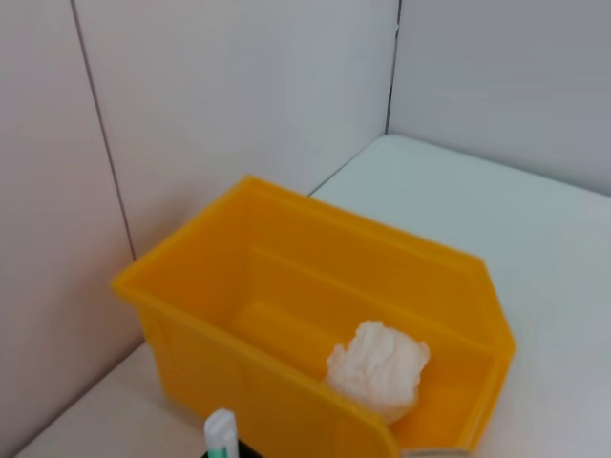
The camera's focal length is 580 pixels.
In camera coordinates, the paper ball seen at 378,369 has a depth of 36.9 centimetres.
The distance from the camera to the yellow can seen at 286,285 is 45.5 centimetres.
Comparing how far the glue cap seen at 221,430 and pixel 497,271 are from the camera, the nearer is the glue cap seen at 221,430.
Pixel 473,445 has a depth from the camera of 34.5 centimetres.
